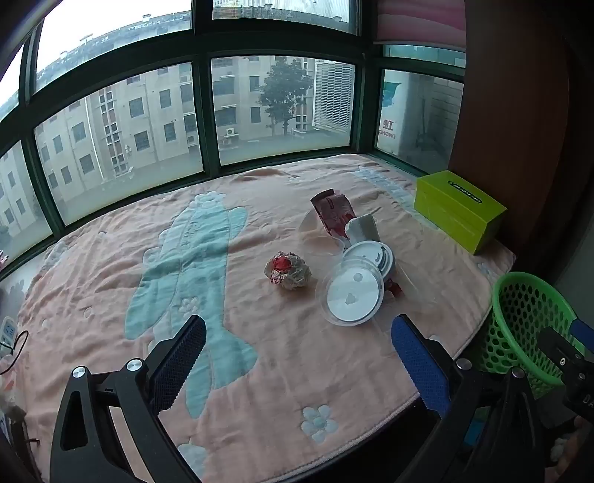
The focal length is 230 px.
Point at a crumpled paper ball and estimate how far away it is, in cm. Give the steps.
Location: (287, 270)
Edge pixels: (282, 286), (295, 254)
Apparent span = √((295 − 282)² + (286 − 254)²) = 35 px
Physical span ≈ 4.9 cm
Depth = focal length × physical span / apparent span = 230 × 4.9 / 35 = 32.2 cm
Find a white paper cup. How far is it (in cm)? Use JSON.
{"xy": [362, 229], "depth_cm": 37.3}
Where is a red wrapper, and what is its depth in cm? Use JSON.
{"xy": [332, 213], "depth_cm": 40.2}
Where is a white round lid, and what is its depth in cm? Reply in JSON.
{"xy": [367, 256], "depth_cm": 32.7}
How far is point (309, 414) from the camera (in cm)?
20.2
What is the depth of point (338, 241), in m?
0.39
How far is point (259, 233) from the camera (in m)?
0.45
